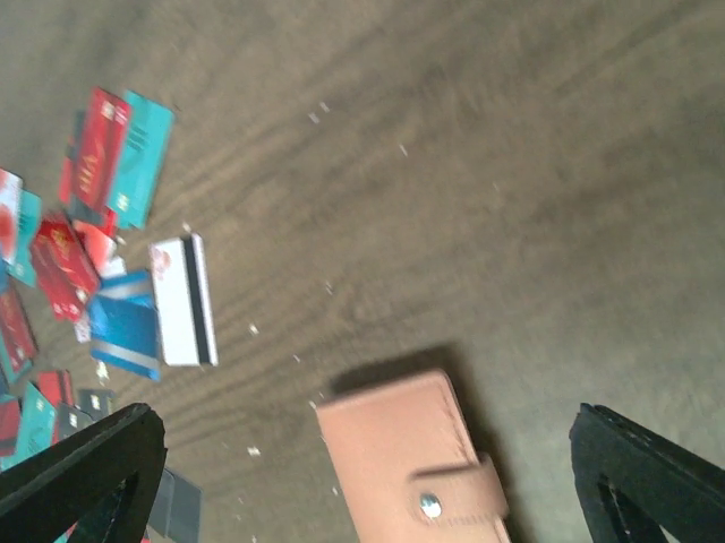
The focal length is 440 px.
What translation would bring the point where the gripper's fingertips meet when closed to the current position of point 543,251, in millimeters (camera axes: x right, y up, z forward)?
(74, 43, 87)

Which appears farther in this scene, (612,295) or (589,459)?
(612,295)

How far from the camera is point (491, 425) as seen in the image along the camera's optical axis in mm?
198

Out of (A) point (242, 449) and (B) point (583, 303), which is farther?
(A) point (242, 449)

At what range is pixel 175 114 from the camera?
291 mm

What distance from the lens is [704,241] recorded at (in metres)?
0.155

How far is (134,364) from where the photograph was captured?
33.3cm

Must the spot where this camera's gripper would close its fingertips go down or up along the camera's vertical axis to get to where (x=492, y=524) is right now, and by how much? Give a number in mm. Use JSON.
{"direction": "down", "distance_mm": 72}

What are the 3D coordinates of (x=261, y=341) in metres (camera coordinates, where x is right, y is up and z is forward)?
(-0.060, -0.042, 0.266)

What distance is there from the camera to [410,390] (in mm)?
197

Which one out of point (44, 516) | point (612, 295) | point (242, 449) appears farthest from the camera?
point (242, 449)

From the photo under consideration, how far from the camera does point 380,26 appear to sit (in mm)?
212

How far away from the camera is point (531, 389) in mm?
188

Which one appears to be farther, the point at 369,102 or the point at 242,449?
the point at 242,449

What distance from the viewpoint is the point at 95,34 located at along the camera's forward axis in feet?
1.082

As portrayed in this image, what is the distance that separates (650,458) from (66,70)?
0.446 metres

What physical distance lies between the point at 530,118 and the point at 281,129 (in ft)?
0.436

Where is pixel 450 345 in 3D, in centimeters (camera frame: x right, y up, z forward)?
(4.2, -3.4, 20.5)

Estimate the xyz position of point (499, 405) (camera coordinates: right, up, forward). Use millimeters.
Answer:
(62, -60, 196)

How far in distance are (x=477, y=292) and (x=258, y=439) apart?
0.549 feet

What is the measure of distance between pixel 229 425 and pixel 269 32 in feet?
0.789

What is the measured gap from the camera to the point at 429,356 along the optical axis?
0.211 m

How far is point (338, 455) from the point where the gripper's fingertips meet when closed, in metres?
0.137

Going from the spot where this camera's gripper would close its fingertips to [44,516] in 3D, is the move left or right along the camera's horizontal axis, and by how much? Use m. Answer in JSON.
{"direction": "left", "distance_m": 0.045}

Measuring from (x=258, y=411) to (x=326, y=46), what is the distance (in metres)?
0.212

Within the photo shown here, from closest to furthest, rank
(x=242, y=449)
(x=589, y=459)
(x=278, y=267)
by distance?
(x=589, y=459)
(x=278, y=267)
(x=242, y=449)

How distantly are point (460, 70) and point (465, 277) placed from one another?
0.301 feet
